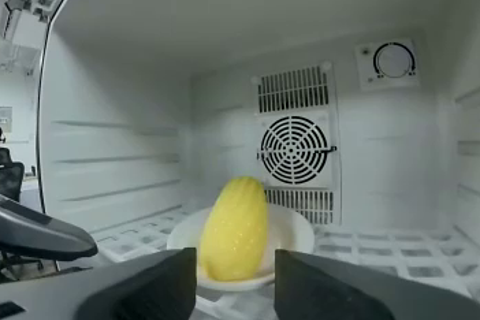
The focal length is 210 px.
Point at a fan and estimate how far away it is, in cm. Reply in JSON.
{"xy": [297, 149], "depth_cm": 23.2}
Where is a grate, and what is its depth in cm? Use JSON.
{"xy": [405, 255], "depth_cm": 12.7}
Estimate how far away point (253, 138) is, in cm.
27.2
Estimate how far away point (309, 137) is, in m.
0.227
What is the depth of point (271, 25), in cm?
20.2
